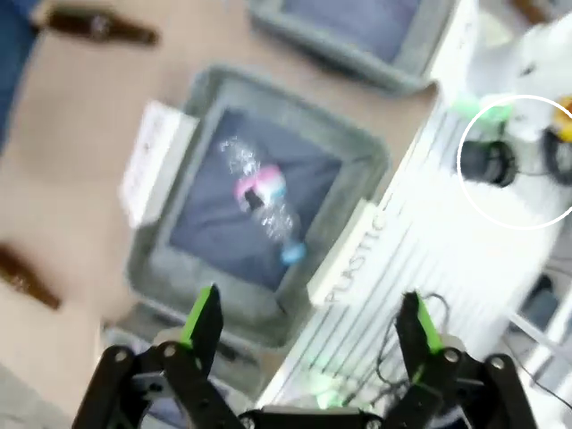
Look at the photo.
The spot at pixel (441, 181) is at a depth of 0.432 meters.
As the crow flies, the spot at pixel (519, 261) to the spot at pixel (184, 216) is 0.540 meters.
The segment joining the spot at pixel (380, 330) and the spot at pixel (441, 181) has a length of 0.238 meters.
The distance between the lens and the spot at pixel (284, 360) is 0.463 meters.
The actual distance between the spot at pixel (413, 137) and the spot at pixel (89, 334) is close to 0.591 meters.
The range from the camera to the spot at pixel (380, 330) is 0.459 meters.
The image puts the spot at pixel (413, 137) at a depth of 0.419 meters.
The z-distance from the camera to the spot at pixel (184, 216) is 0.412 meters.
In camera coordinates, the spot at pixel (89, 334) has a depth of 0.444 meters.
